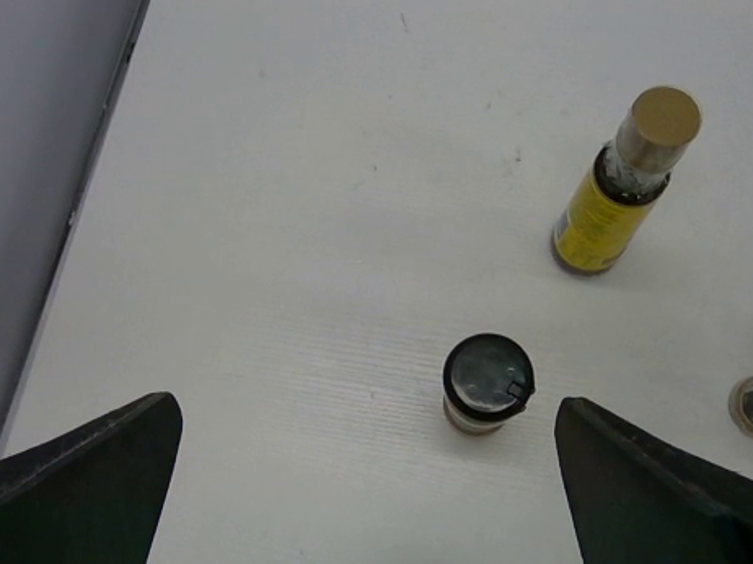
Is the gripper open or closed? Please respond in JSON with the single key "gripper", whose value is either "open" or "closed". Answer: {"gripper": "open"}
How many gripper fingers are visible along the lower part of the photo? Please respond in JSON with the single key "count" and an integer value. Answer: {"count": 2}
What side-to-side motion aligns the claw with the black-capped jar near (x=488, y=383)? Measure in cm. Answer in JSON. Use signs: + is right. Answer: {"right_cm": 4.8}
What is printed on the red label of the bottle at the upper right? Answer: The bottle's label is yellow, not red.
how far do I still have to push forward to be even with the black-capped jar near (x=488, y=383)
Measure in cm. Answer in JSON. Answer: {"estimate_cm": 8.1}
